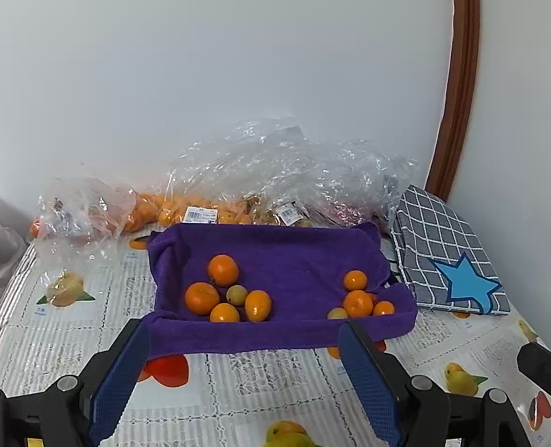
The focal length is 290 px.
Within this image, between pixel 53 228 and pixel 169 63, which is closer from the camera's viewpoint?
pixel 53 228

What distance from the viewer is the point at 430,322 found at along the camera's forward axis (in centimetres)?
38.0

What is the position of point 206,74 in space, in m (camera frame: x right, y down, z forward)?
(-0.124, -0.286, 0.495)

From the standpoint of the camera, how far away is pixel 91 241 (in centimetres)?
38.8

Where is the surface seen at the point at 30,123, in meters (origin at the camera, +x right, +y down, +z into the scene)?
(-0.480, -0.216, 0.411)

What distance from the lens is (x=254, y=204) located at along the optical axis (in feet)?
1.785

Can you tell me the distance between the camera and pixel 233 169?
54.8 cm

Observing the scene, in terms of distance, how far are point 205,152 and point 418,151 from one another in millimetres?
562

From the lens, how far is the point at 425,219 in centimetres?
55.8

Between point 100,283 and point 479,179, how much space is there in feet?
2.806

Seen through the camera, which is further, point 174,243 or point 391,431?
point 174,243

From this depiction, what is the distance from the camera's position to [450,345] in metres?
0.342

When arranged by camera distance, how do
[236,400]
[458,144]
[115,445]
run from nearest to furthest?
[115,445] → [236,400] → [458,144]

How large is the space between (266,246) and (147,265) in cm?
19.1

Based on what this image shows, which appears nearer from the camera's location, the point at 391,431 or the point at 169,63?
the point at 391,431

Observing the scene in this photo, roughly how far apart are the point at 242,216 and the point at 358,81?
0.400m

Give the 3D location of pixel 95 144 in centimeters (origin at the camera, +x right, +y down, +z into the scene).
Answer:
(-34.6, -16.2, 48.4)

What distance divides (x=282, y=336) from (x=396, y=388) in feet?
0.805

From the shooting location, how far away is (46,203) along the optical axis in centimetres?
36.1

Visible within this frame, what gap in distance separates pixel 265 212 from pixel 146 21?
43.2 cm

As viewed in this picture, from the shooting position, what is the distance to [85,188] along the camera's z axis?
39.6 cm

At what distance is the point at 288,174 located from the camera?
1.832 ft

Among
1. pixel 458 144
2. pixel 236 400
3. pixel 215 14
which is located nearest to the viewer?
pixel 236 400
